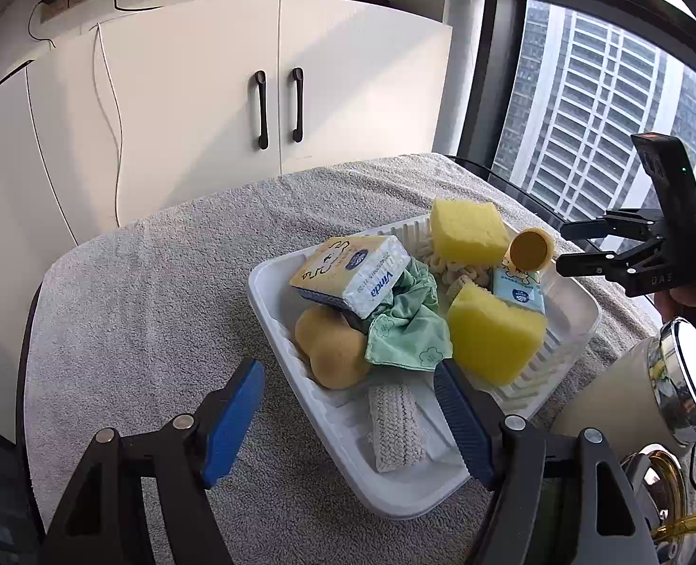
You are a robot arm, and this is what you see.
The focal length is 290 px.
### Which is closer: the crumpled green cloth at (407, 335), the white tray at (397, 487)?
The white tray.

### Is the Vinda tissue pack at (349, 273) nearer to the camera than the tabletop at (149, 287), or the other way round?
The Vinda tissue pack.

### Find the real distance, not the image one, between the tabletop at (149, 287) and the point at (159, 148). A rough figure will do. Say it as you would aloud.
Two hundred forty millimetres.

### What depth does the camera see the point at (159, 148) at? A rough figure will do. Say it as you would aloud.
Three hundred twenty-nine millimetres.

### Range to the tan sponge at (332, 347)? A rough figure will do. Say it as you would aloud.
One hundred sixty-five millimetres.

### What is the true 3D distance from the Vinda tissue pack at (349, 273) to the white tray at (397, 487)? A rough figure will do. Say it as you would aloud.
One hundred twenty-four millimetres.

